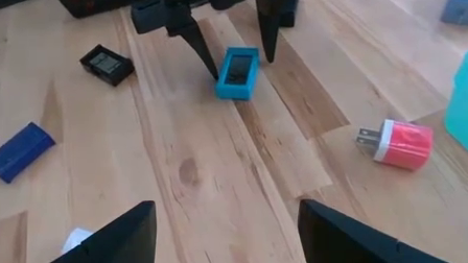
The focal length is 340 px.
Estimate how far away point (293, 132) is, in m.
0.313
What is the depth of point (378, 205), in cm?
25.9
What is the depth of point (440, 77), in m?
0.318
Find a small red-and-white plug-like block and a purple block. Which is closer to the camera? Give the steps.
Small red-and-white plug-like block: at (400, 143), depth: about 25.5 cm
Purple block: at (31, 142), depth: about 34.6 cm
Comparison: 25.5 < 34.6
Answer: small red-and-white plug-like block
